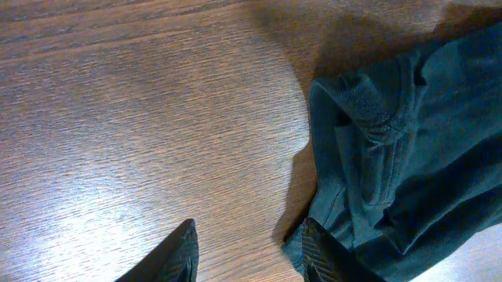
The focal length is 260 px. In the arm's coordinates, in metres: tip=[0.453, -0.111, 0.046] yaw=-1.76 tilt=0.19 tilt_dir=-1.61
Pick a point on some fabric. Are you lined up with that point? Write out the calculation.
Fabric: pixel (406, 113)
Spot straight below the gripper: (232, 161)
Error right in the image ≈ 0.077 m
Error up in the image ≈ 0.034 m
Image right, in the arm's axes = (cos(yaw), sin(yaw)) = (cos(-1.76), sin(-1.76)) = (-0.188, -0.982)
Image up, in the arm's axes = (-sin(yaw), cos(yaw)) = (0.982, -0.188)
Move = error right · image right + error up · image up = 0.077 · (-0.188, -0.982) + 0.034 · (0.982, -0.188) = (0.019, -0.082) m
New position = tip + move = (0.453, -0.111) + (0.019, -0.082) = (0.472, -0.193) m
Distance to move = √(0.019² + (-0.082)²) = 0.084 m
Lined up (within 0.02 m)? 0.084 ≥ 0.02, so no
